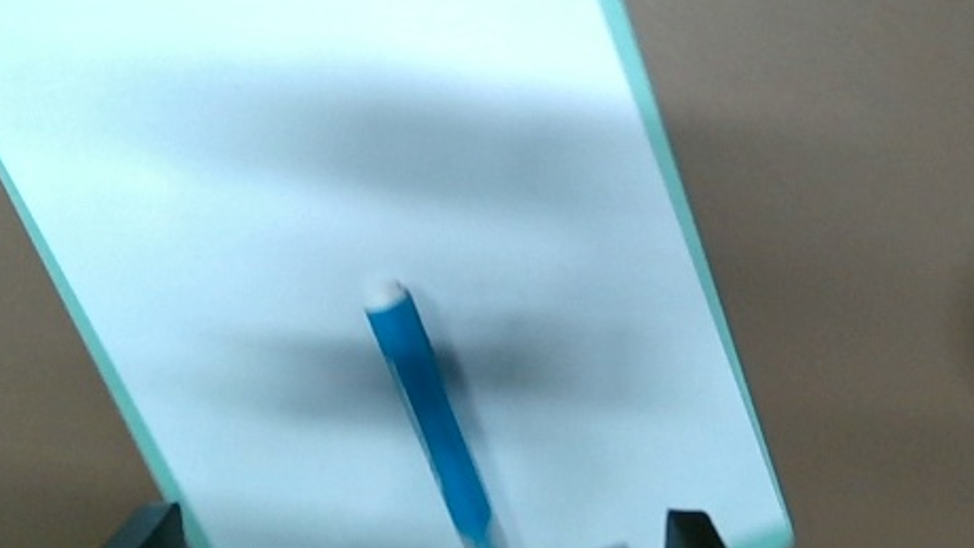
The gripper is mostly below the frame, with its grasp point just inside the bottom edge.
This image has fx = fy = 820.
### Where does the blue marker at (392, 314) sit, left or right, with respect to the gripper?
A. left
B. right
A

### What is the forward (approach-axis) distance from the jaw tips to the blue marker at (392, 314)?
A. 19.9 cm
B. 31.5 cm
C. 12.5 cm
C

